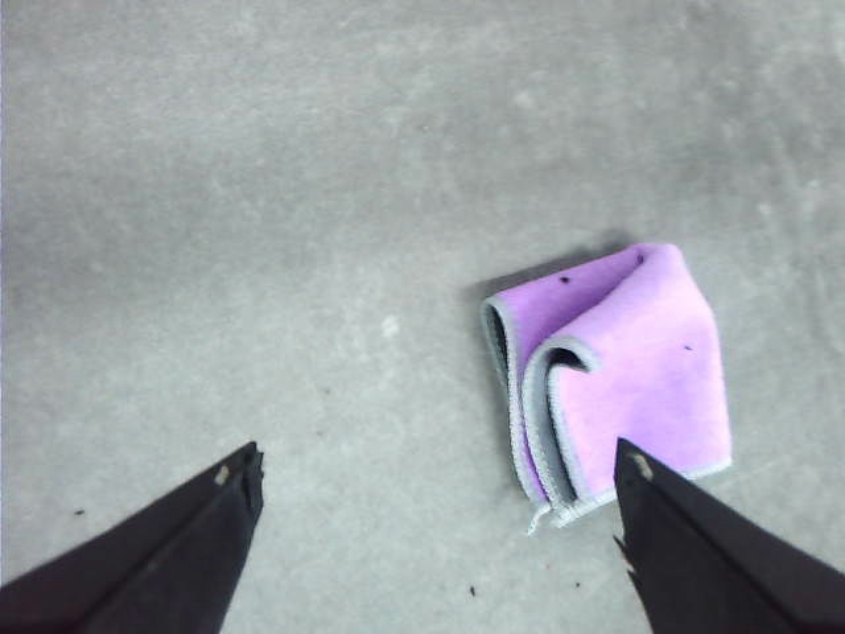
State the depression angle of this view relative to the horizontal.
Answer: 73 deg
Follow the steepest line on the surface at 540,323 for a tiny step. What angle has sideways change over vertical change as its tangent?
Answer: 83 deg
